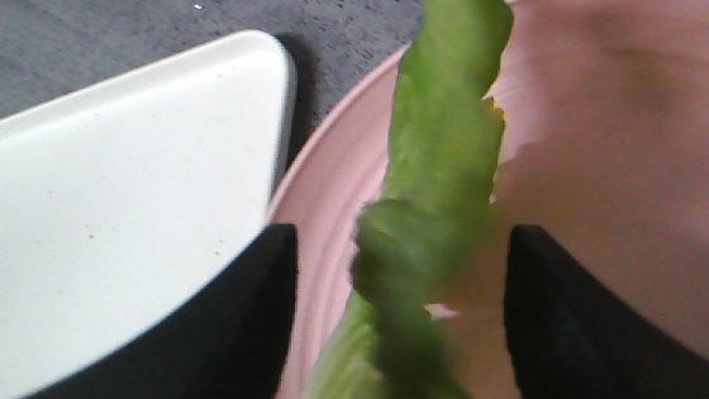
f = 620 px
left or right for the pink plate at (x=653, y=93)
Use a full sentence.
Compared with the jaws, the pink plate at (x=653, y=93) is off to the right.
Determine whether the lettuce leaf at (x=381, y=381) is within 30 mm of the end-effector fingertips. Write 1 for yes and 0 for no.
1
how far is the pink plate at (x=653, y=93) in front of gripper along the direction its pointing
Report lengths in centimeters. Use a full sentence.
The forward distance from the fingertips along the tool axis to the pink plate at (x=653, y=93) is 6.4 cm.
